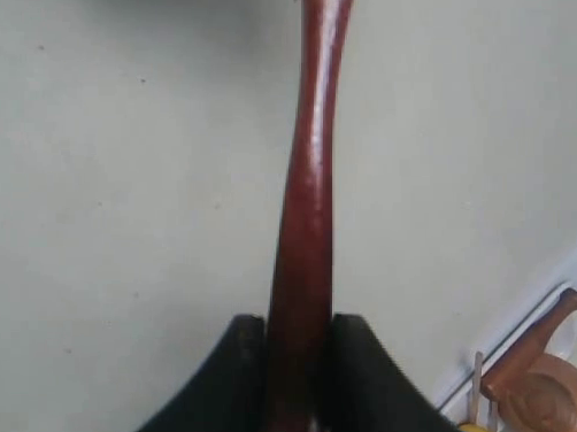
**If I'm looking through this camera, how far away is the spot at pixel (254, 68), in millimeters? Just the number.**
249

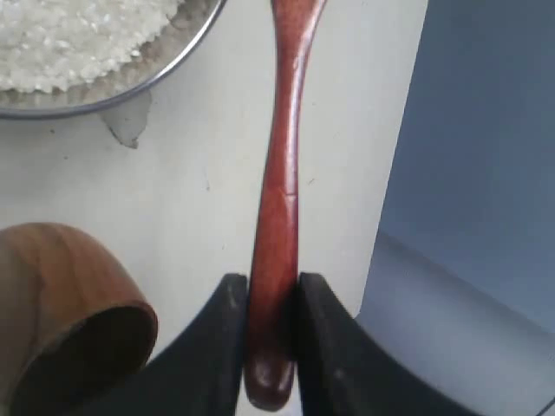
**If I'm looking through this camera, how far away is the spot at pixel (315, 178), in millimeters? Just the number.**
426

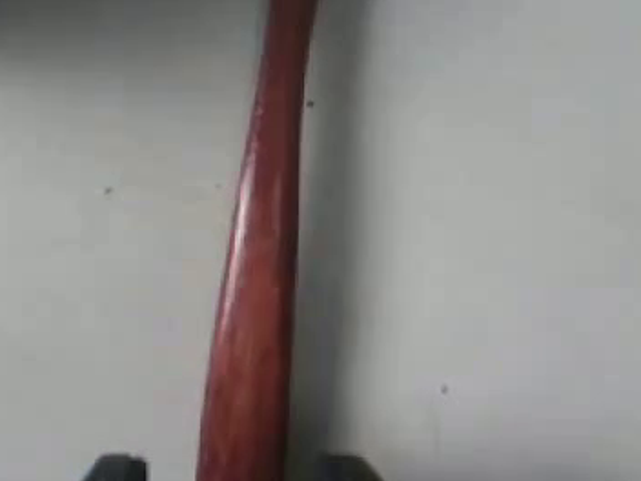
**If I'm looking through this camera, how far away is the spot at pixel (299, 478), in millimeters? Just the number.**
153

